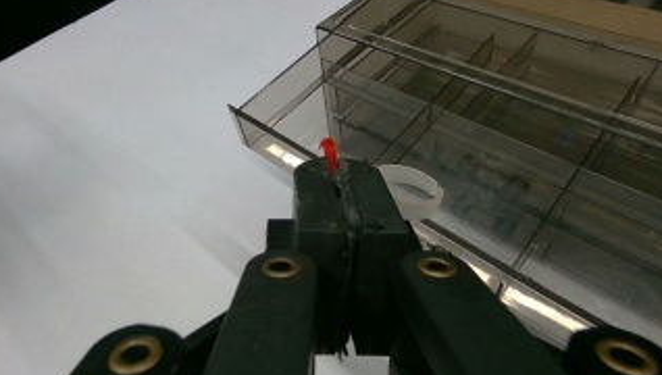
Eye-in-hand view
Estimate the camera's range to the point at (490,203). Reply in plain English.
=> Estimated at 25 centimetres.
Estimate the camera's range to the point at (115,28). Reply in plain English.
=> Estimated at 49 centimetres.
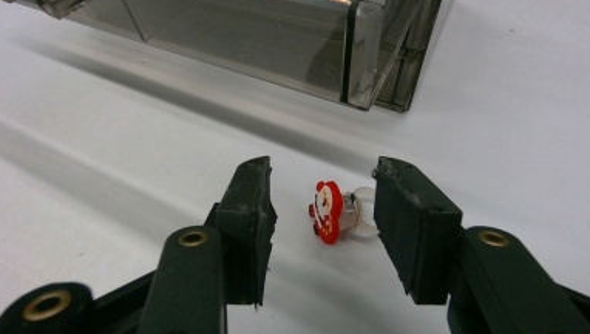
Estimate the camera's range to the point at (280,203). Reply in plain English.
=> Estimated at 15 centimetres.
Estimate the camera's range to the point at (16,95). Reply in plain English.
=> Estimated at 20 centimetres.
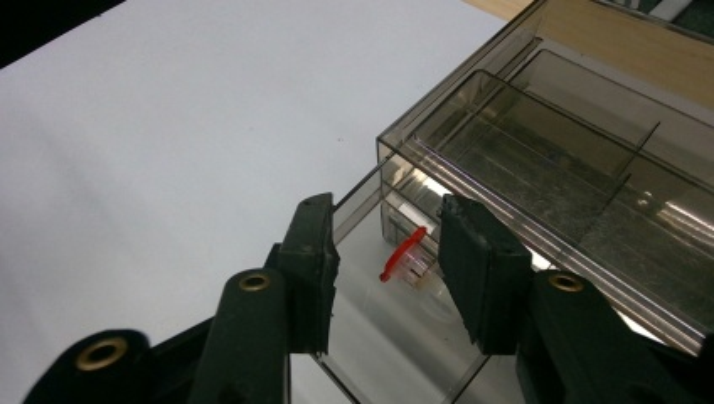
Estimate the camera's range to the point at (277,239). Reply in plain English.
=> Estimated at 24 centimetres.
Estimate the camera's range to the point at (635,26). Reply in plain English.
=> Estimated at 16 centimetres.
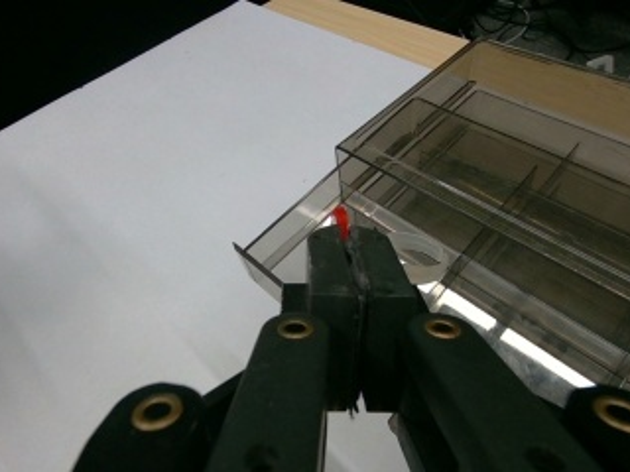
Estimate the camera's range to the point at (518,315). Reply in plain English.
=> Estimated at 18 centimetres.
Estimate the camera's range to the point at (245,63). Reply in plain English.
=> Estimated at 47 centimetres.
